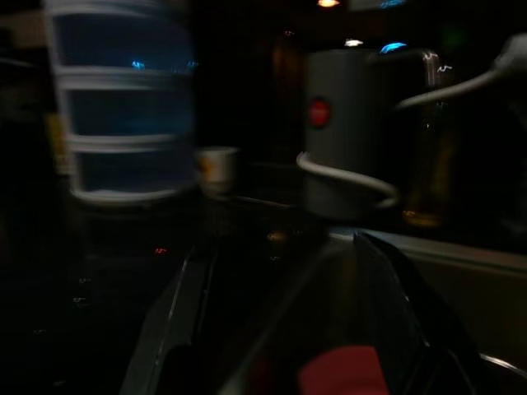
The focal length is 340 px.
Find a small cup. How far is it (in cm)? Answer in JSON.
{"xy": [216, 160], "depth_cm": 62.3}
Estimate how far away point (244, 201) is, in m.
0.59
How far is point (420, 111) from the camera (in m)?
0.45
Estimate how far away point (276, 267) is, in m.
0.37
